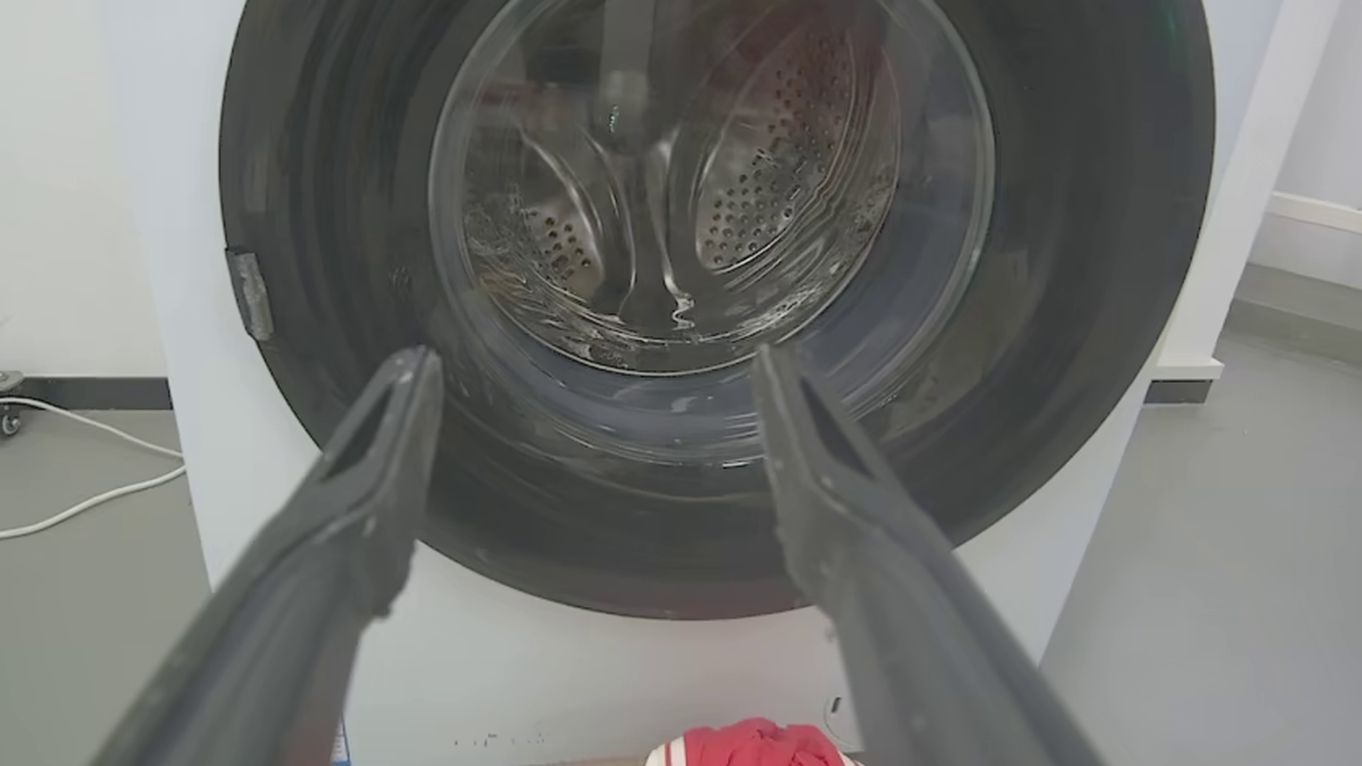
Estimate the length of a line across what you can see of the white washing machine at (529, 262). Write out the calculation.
Actual size ~ 54.0 cm
Endpoints: (151, 262), (1186, 262)
Apparent size = 1186 - 151 = 1035 px
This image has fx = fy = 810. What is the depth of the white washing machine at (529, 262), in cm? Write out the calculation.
Depth = focal length * actual size / apparent size = 810 * 54.0 / 1035 = 42.3 cm
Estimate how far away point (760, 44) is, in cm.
43.4
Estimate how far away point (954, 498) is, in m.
0.467
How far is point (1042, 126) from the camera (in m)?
0.395
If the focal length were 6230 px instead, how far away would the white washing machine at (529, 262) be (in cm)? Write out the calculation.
Depth = focal length * actual size / apparent size = 6230 * 54.0 / 1035 = 325.0 cm
